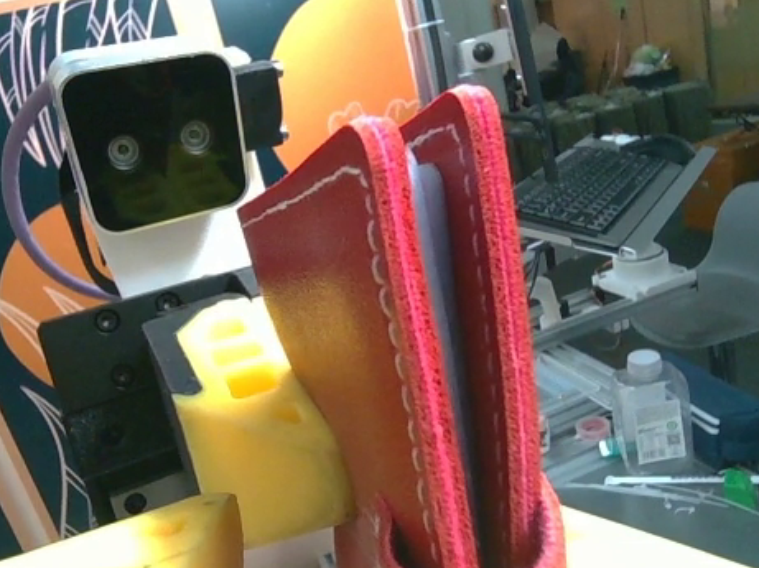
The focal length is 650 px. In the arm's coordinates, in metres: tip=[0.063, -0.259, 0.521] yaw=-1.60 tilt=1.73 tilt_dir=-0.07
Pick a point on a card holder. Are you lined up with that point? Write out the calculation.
Card holder: pixel (328, 287)
Where the gripper would land if it went straight down: (368, 527)
Offset right in the picture: about 0.004 m
Offset up in the picture: about -0.002 m
Picture right, in the arm's axes = (cos(yaw), sin(yaw)) = (cos(-1.60), sin(-1.60)) = (-0.029, -1.000)
Picture up, in the arm's axes = (-sin(yaw), cos(yaw)) = (1.000, -0.029)
Move = offset right * picture right + offset up * picture up = 0.004 * (-0.029, -1.000) + (-0.002) * (1.000, -0.029) = (-0.002, -0.004) m
Goal = tip + move = (0.063, -0.259) + (-0.002, -0.004) = (0.061, -0.263) m
Length of the move = sqrt((-0.002)^2 + (-0.004)^2) = 0.004 m
Lined up (within 0.02 m)? 0.004 < 0.02, so yes
